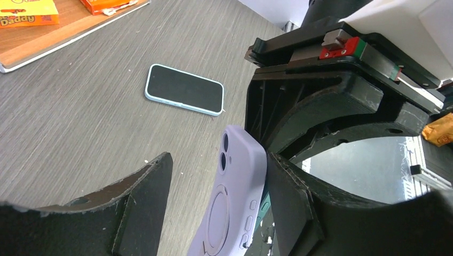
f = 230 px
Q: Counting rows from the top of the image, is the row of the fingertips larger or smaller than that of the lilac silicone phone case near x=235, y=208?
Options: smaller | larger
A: smaller
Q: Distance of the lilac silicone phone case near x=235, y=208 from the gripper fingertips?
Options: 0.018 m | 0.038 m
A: 0.038 m
